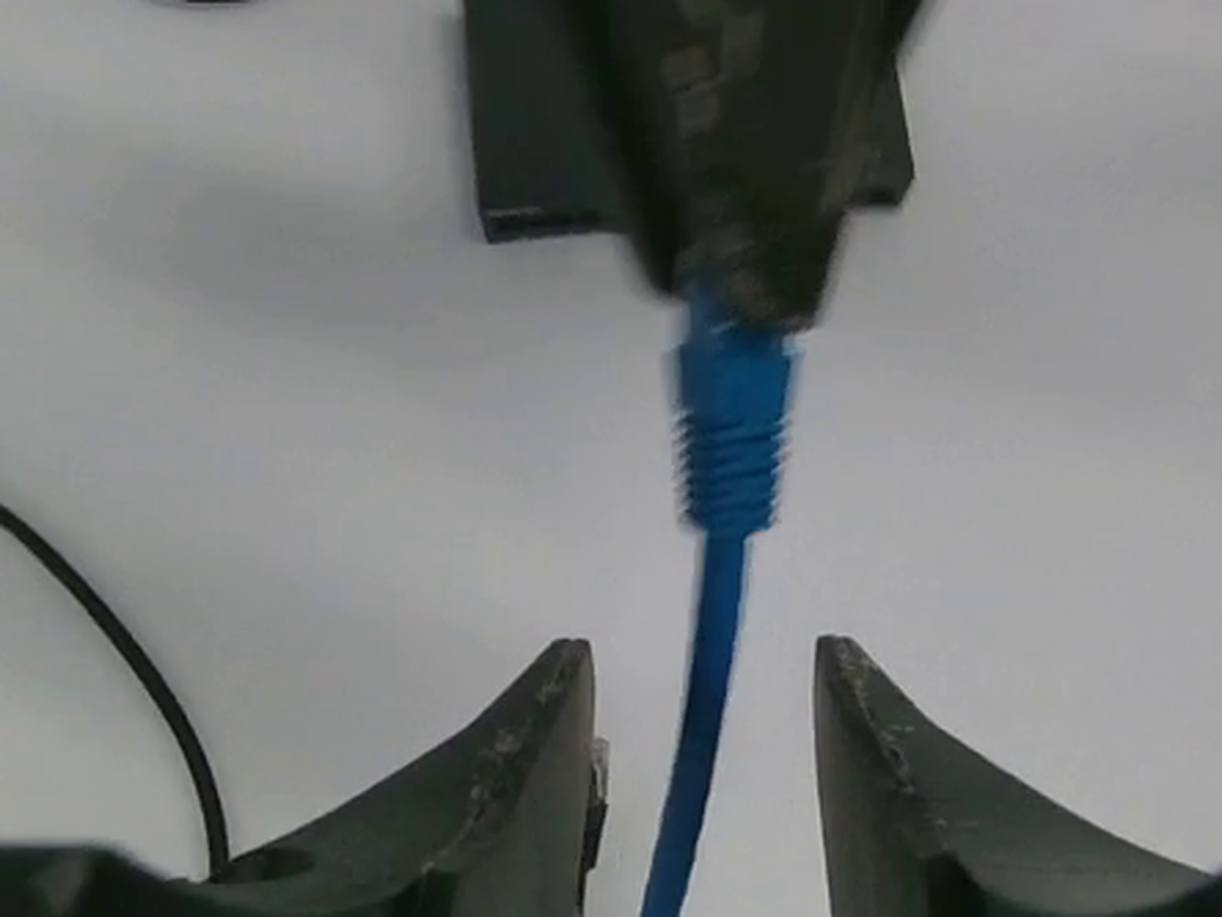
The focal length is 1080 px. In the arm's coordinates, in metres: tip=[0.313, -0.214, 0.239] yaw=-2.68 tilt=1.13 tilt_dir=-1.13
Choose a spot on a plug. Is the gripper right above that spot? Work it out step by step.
Plug: pixel (733, 436)
Spot straight below the gripper: (676, 750)
Gap right in the picture ≈ 0.001 m
Gap up in the picture ≈ 0.021 m
Picture right, in the arm's axes = (cos(yaw), sin(yaw)) = (cos(-2.68), sin(-2.68)) = (-0.895, -0.445)
Picture up, in the arm's axes = (-sin(yaw), cos(yaw)) = (0.445, -0.895)
Move = gap right · picture right + gap up · picture up = 0.001 · (-0.895, -0.445) + 0.021 · (0.445, -0.895) = (0.008, -0.019) m
New position = tip + move = (0.313, -0.214) + (0.008, -0.019) = (0.321, -0.233) m
Length of the move = √(0.008² + (-0.019)²) = 0.021 m
Lined up (within 0.02 m)? 0.021 ≥ 0.02, so no
